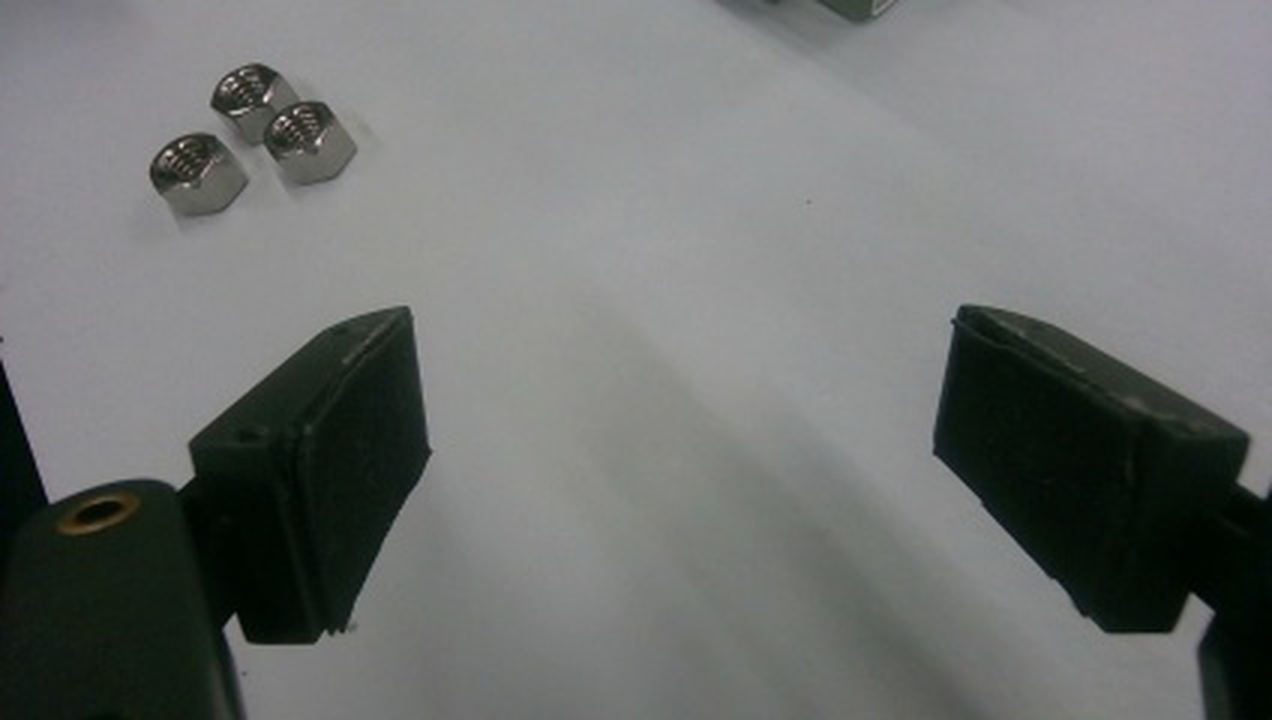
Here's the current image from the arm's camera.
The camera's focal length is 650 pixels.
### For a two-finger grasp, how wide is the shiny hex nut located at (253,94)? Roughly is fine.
20 mm.

